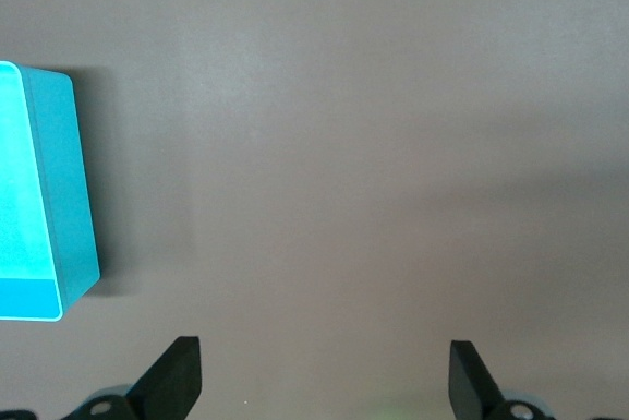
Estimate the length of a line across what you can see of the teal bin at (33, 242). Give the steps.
Real size ≈ 32.0 cm
Edges: (49, 72), (49, 320)
Size in the image = 320 − 72 = 248 px
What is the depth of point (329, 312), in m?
0.641
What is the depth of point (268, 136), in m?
0.578
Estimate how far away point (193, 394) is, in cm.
14.3
